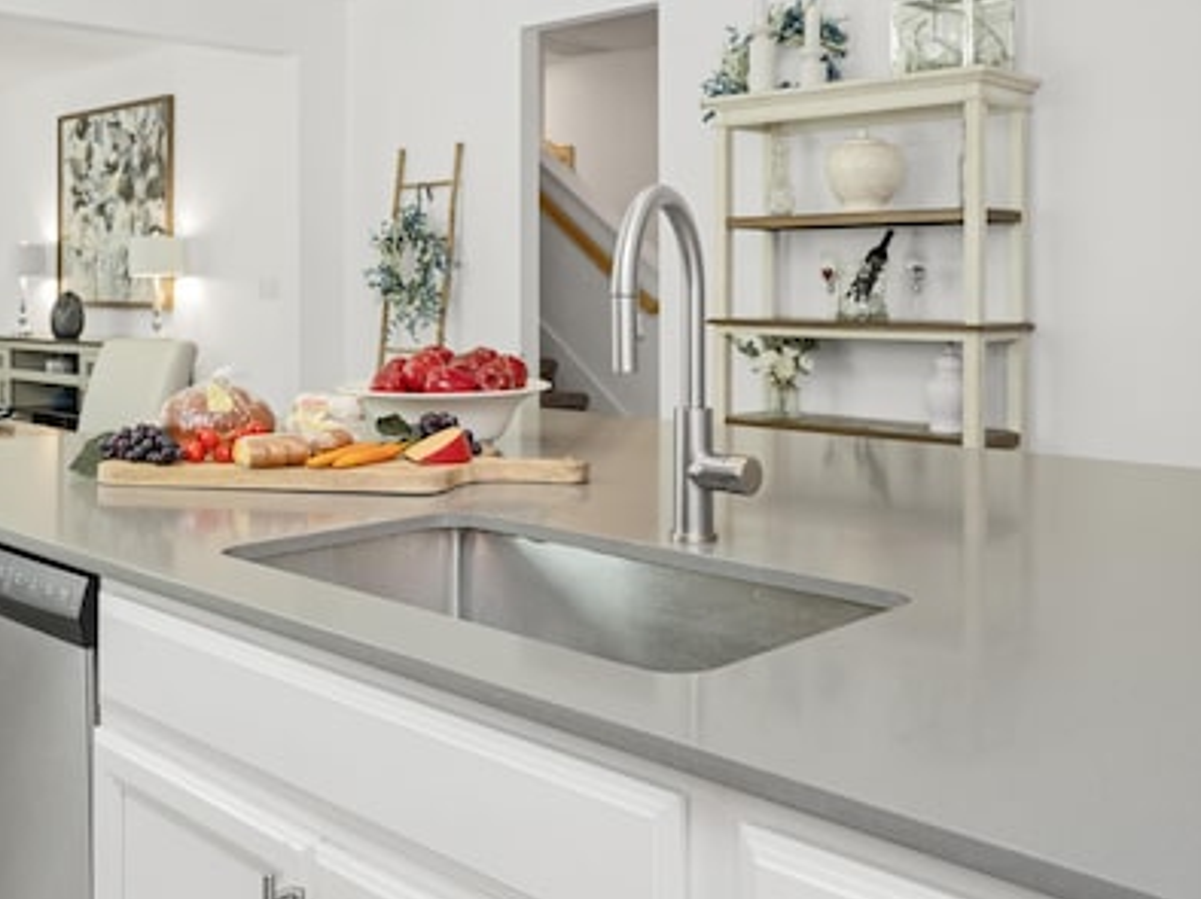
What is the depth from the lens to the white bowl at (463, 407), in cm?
202.1
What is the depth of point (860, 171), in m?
4.18
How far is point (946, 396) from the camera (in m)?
4.02
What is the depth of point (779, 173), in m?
4.54
